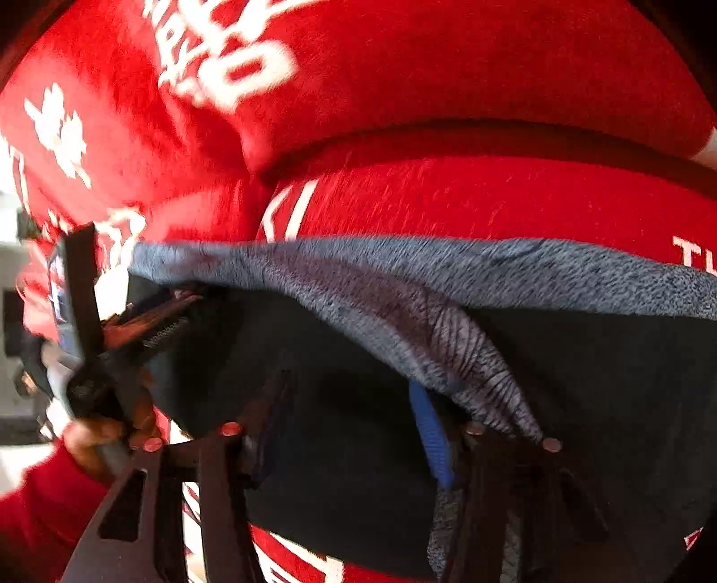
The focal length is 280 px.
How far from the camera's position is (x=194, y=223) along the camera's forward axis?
10.13 inches

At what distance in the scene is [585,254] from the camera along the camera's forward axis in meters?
0.083

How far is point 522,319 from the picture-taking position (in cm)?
10.2

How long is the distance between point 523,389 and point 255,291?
16.6 centimetres

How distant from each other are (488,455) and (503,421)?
29 millimetres

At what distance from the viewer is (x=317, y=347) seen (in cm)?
14.7

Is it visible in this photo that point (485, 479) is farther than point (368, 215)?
No

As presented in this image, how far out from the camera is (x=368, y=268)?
140mm

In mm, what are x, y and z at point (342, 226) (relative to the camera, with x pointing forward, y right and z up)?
(160, -6, 47)

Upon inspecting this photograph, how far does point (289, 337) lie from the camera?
0.514 ft

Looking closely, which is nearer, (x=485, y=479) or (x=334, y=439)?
(x=485, y=479)

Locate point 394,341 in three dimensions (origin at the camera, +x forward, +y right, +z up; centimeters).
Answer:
(11.2, 1.8, -1.5)

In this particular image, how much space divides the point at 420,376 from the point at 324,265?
0.080 m

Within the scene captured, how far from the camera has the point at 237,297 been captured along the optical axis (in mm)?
185

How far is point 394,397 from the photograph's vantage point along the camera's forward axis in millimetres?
123

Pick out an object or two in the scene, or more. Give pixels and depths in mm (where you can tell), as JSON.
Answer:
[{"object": "waistband", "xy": [448, 350], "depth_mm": 105}, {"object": "red blanket", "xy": [448, 90]}, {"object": "pants", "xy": [359, 449], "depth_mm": 125}]

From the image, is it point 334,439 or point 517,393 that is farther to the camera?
point 334,439

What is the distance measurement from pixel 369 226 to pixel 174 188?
25.7 cm
